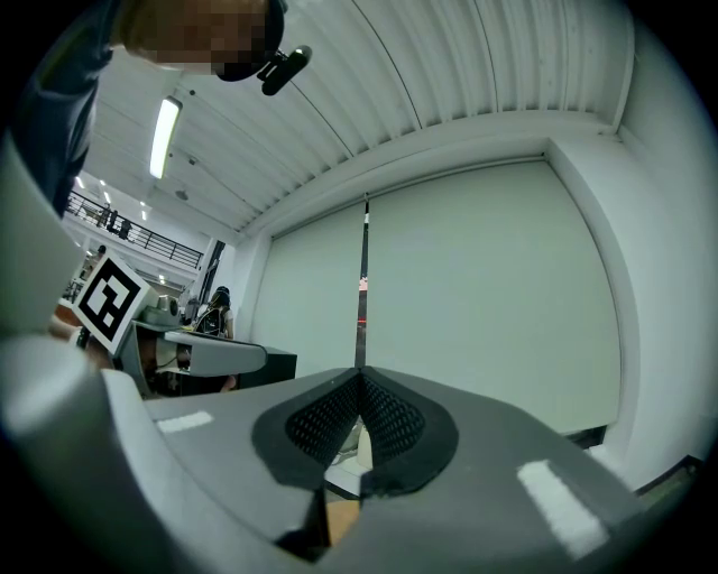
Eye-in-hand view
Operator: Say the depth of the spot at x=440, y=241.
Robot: Roughly 110 centimetres
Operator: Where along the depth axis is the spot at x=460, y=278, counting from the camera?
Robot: Roughly 96 centimetres
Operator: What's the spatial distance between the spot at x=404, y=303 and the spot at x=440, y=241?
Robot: Roughly 50 centimetres
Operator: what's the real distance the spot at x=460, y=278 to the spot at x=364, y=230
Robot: Roughly 92 centimetres
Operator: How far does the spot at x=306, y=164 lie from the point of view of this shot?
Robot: Roughly 156 centimetres
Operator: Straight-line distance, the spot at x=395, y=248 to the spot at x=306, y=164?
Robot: Roughly 136 centimetres
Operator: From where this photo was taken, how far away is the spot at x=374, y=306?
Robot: Roughly 126 centimetres
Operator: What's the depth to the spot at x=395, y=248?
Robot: Roughly 129 centimetres
